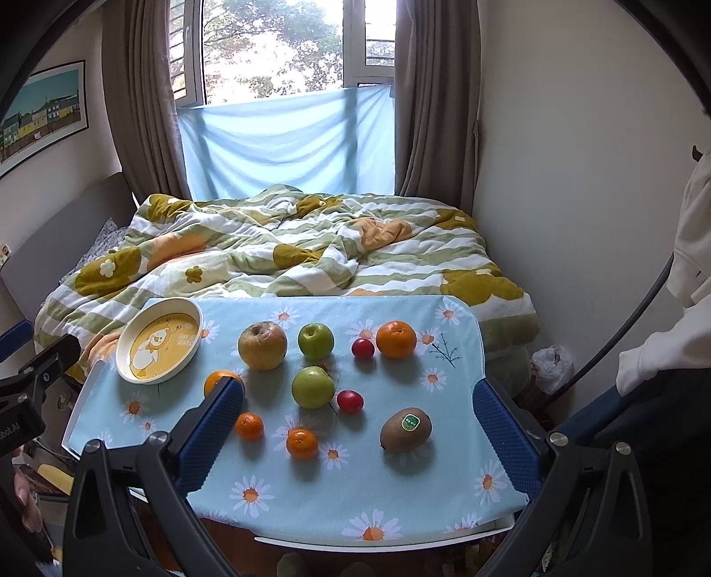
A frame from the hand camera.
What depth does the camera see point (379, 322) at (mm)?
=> 458 mm.
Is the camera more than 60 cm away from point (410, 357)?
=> No.
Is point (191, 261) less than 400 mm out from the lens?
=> No.
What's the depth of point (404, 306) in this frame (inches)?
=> 19.1 in.
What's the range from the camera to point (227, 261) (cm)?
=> 86.0 cm.
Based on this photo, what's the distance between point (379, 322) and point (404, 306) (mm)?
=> 61 mm.
